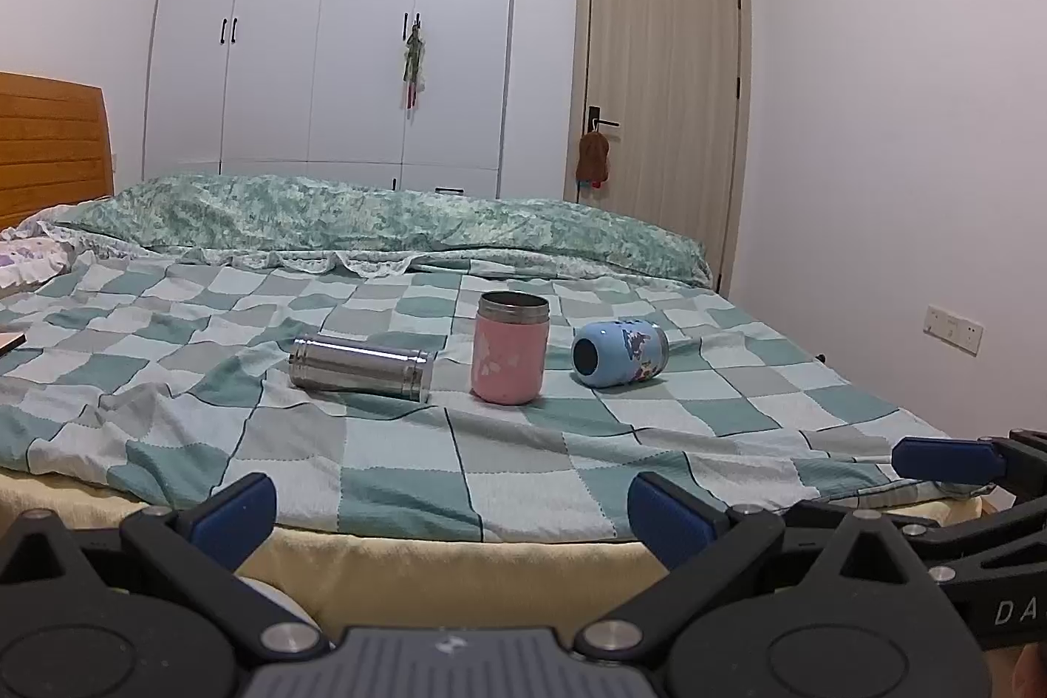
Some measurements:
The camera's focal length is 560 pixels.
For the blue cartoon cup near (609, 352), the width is 7.7 cm.
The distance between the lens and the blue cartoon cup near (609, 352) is 64.6 cm.
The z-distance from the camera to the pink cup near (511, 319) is 58.4 cm.
